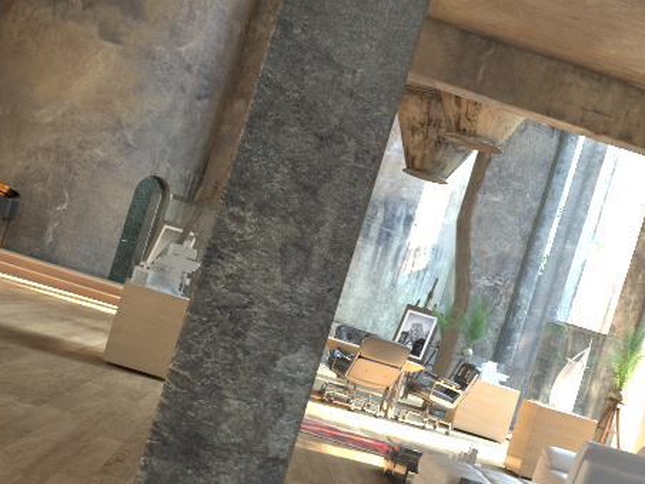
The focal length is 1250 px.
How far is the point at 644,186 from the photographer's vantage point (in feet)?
140

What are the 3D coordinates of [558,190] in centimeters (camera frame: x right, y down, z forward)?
(531, -114, 2817)

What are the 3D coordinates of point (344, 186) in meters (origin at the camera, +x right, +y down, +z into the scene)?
(0.07, -0.17, 3.96)

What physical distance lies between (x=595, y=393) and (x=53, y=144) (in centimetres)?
3956

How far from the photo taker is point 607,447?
6.47 meters

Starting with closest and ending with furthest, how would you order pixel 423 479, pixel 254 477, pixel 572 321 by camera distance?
pixel 254 477, pixel 423 479, pixel 572 321

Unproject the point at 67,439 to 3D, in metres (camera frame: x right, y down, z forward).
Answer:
(-1.24, 0.96, 6.11)

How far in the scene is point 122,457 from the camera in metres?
6.03

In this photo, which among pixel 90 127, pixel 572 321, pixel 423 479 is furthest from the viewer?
pixel 572 321

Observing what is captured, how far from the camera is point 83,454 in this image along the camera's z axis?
5787 millimetres

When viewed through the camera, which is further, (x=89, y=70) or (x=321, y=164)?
(x=89, y=70)

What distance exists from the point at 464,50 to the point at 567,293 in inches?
709

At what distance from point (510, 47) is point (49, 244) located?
49.1ft

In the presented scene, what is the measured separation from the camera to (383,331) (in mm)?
25466

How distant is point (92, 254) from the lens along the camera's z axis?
25074mm

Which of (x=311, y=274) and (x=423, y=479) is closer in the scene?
(x=311, y=274)

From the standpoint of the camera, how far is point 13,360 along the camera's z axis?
8.84m

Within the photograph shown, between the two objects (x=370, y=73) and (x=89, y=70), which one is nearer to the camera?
(x=370, y=73)

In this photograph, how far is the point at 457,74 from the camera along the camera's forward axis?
464 inches

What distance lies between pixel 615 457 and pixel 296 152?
10.7 ft

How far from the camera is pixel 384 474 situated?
8.62m

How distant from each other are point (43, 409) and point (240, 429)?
325cm

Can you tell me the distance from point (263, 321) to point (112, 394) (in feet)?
15.9
